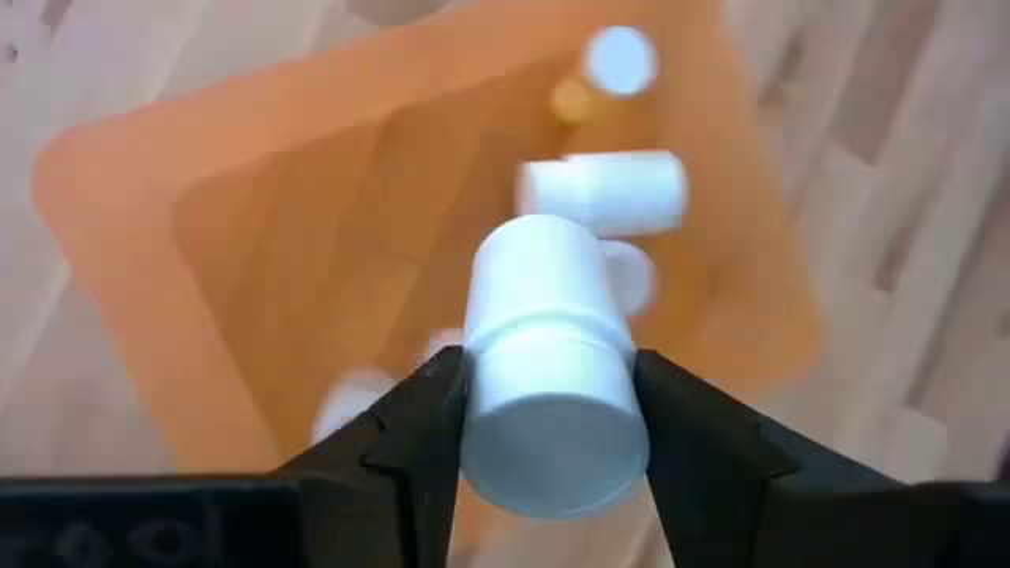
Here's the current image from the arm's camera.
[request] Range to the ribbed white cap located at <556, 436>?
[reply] The photo places the ribbed white cap located at <556, 436> at a depth of 9.5 cm.
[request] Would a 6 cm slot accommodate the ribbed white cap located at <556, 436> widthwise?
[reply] yes
